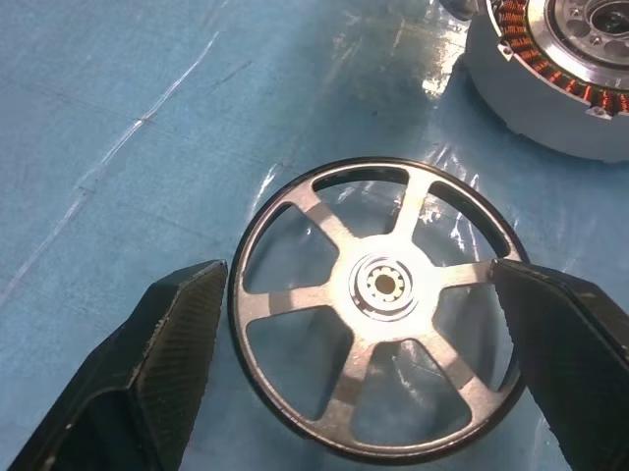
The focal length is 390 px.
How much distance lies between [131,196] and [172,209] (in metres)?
0.018

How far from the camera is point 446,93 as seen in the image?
0.154m

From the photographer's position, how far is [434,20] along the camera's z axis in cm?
16.9

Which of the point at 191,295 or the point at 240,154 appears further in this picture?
the point at 240,154

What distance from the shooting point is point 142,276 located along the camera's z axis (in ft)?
0.432

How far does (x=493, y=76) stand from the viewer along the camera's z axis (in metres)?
0.136

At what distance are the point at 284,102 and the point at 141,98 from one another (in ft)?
0.200

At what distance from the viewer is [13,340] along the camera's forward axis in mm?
126

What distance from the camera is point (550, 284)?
77 mm

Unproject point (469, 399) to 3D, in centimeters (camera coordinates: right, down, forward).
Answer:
(3.9, 4.0, 9.5)

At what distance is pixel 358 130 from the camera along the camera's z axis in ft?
0.487

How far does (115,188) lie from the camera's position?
0.474 feet

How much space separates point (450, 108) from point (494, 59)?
0.079ft

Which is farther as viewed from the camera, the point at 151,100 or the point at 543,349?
the point at 151,100

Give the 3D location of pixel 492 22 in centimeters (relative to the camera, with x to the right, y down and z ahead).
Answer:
(6.2, -7.5, 13.0)

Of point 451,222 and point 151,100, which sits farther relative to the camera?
point 151,100

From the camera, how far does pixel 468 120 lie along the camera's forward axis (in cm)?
15.0

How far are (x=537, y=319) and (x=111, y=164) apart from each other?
0.494 ft

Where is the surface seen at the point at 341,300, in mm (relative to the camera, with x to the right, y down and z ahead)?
(7, 16, 101)

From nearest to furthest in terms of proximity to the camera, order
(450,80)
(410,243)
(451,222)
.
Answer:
1. (410,243)
2. (451,222)
3. (450,80)

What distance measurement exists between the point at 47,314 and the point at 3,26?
5.80 inches

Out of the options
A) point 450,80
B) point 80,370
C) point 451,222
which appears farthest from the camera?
point 450,80

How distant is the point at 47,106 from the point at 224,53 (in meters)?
0.078
